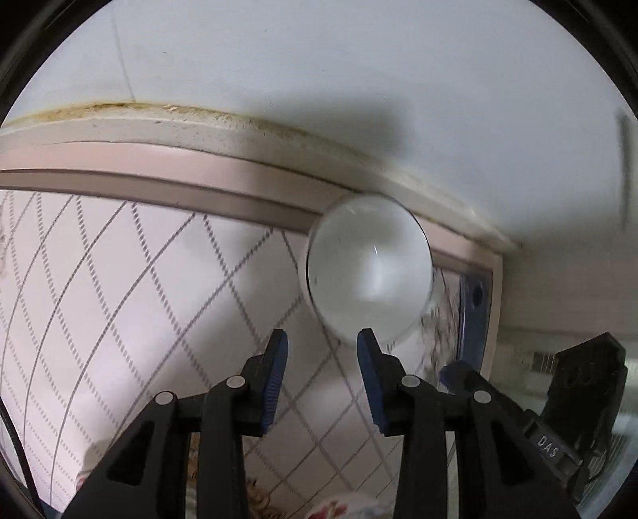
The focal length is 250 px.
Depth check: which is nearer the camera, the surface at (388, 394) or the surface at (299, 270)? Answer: the surface at (388, 394)
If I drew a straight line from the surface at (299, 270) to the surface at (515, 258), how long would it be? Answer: roughly 445 millimeters
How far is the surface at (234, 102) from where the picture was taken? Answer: roughly 165 millimeters
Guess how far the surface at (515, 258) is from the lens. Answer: roughly 377 millimeters
